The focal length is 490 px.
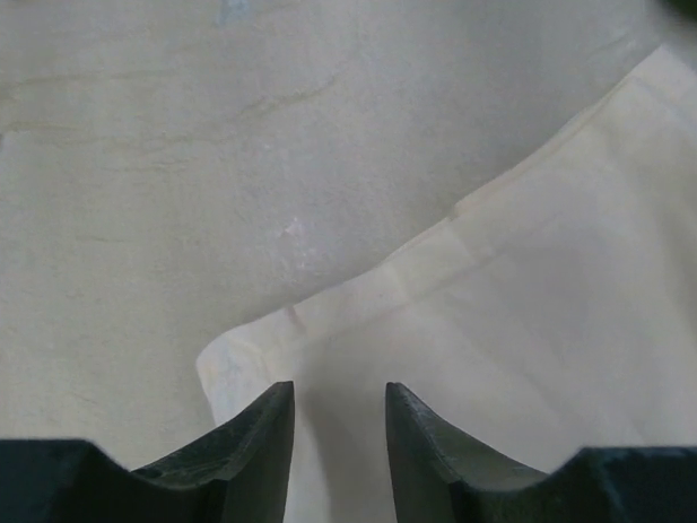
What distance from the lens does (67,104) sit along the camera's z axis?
236 millimetres

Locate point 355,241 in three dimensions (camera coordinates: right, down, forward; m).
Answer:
(0.002, -0.008, 0.184)

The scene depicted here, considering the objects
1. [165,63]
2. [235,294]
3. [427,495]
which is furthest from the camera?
[165,63]

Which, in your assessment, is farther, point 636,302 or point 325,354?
point 325,354

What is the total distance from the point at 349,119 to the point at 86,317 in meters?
0.148

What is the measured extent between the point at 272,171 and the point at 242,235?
0.029 m

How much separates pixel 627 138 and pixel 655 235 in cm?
3.3

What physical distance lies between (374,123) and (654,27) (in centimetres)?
9.6

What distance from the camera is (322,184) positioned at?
0.191 m

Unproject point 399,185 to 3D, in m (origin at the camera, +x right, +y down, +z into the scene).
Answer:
(0.019, -0.028, 0.181)

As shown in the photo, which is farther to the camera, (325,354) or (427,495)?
(325,354)

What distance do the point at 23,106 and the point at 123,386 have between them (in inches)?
6.03

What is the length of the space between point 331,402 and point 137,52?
0.180 meters

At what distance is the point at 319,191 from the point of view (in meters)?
0.191

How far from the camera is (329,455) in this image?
0.179 meters

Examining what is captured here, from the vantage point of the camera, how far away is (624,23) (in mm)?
162

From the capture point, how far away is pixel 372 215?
0.601 ft

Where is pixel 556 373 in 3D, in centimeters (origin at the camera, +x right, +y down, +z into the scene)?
(6.8, 3.6, 15.9)

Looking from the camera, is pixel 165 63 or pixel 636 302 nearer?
pixel 636 302

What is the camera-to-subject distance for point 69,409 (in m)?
0.220

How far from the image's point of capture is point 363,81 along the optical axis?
18.9 centimetres

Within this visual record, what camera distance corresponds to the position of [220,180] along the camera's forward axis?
20.5 centimetres

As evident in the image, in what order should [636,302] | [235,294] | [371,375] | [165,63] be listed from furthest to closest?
[165,63], [235,294], [371,375], [636,302]
